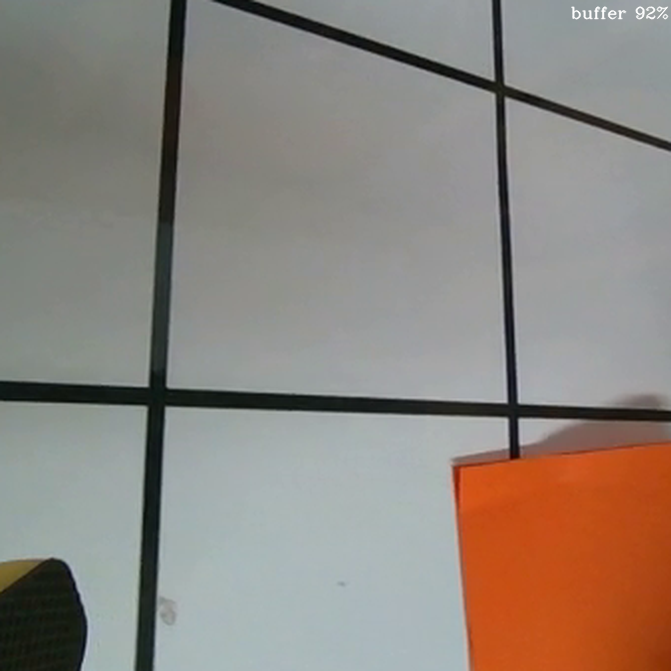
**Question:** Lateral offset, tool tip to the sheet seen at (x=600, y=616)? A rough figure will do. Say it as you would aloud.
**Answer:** four centimetres to the right

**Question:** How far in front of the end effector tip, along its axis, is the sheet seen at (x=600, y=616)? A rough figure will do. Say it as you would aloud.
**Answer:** nine centimetres

